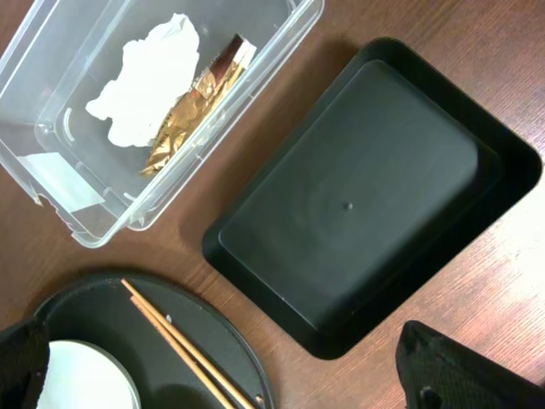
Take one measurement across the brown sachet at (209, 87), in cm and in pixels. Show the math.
True size ~ 15.8 cm
Opposite edges: (146, 163), (248, 42)
Size in pixels = sqrt((248 - 146)**2 + (163 - 42)**2) = 158 px
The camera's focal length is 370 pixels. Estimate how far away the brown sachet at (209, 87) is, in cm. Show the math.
Distance = focal length * true size / size in pixels = 370 * 15.8 / 158 = 37.0 cm
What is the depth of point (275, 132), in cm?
39.2
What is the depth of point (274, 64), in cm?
36.9
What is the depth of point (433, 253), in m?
0.367
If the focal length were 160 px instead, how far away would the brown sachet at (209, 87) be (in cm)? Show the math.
Distance = focal length * true size / size in pixels = 160 * 15.8 / 158 = 16.0 cm
